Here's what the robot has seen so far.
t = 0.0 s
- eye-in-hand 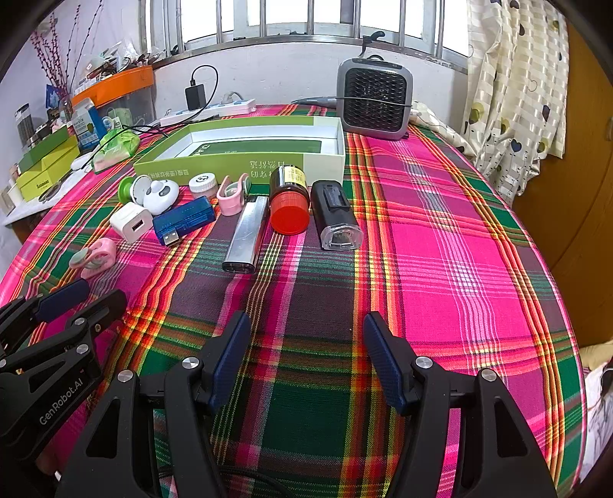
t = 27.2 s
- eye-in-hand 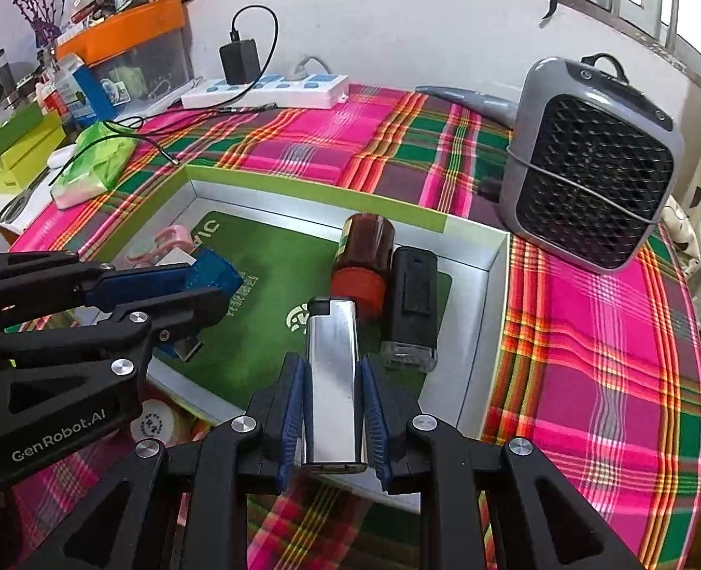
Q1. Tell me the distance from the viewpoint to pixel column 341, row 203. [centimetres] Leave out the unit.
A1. 19.3

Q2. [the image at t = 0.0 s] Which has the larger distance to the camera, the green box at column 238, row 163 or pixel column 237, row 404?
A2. green box at column 238, row 163

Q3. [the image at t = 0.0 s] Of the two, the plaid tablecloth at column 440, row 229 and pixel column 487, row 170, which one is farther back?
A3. pixel column 487, row 170

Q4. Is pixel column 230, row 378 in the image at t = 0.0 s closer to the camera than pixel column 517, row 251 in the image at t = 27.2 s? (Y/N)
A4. Y

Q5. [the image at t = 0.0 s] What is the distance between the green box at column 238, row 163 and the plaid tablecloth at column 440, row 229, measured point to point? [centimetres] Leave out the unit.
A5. 19.2

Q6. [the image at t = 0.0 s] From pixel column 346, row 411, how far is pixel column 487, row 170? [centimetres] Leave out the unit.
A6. 88.8

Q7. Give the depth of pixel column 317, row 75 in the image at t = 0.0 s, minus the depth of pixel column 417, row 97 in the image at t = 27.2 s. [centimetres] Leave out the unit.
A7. 17.7

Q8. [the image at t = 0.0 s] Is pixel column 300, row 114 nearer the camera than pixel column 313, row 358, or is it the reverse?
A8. pixel column 313, row 358

